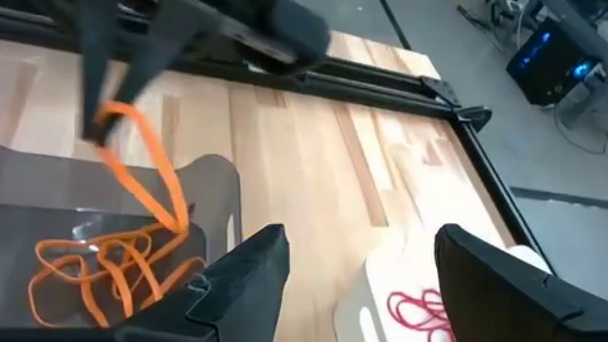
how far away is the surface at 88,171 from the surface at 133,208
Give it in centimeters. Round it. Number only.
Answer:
4
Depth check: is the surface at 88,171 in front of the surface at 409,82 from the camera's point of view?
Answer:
yep
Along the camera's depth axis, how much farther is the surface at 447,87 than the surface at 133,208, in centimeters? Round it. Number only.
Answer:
31
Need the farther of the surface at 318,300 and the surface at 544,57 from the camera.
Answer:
surface at 544,57
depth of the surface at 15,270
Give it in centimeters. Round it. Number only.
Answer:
28
